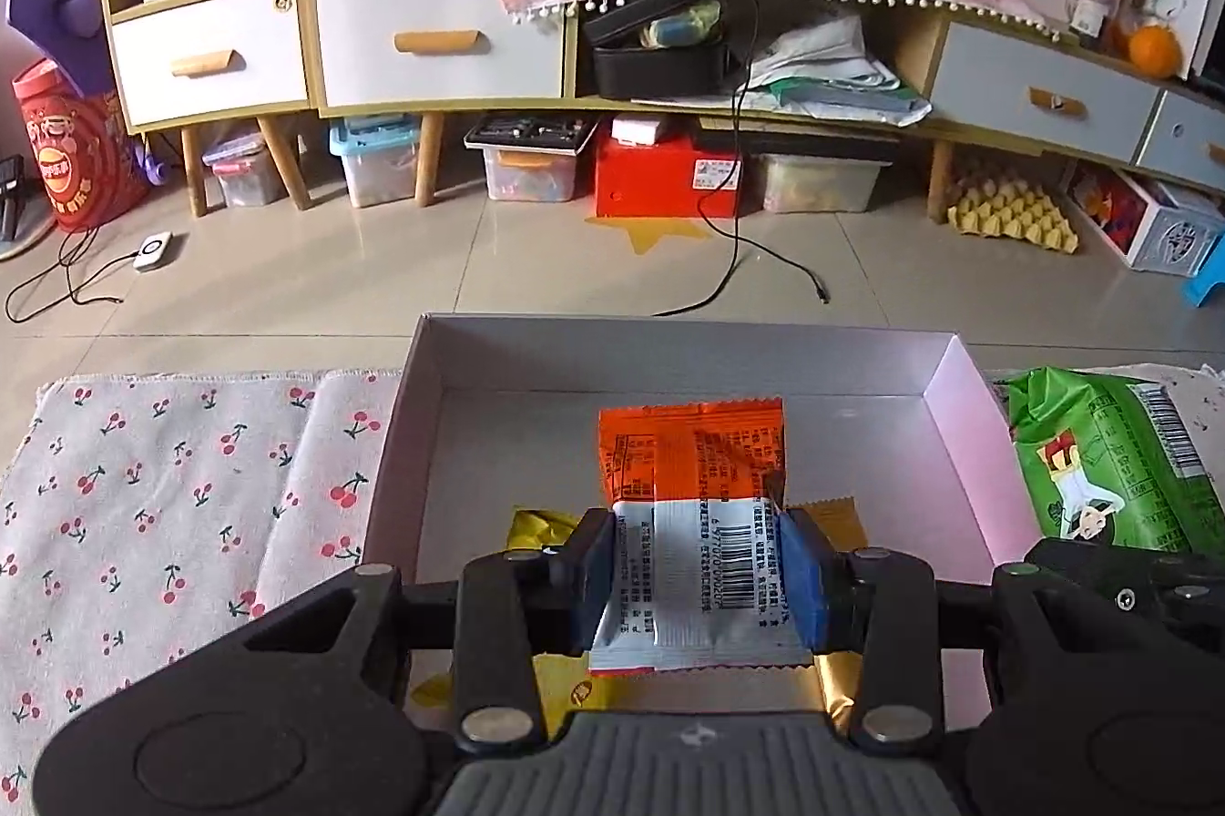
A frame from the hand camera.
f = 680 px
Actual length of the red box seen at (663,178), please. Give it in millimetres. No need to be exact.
About 219 mm
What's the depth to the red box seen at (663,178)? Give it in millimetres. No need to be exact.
About 997 mm
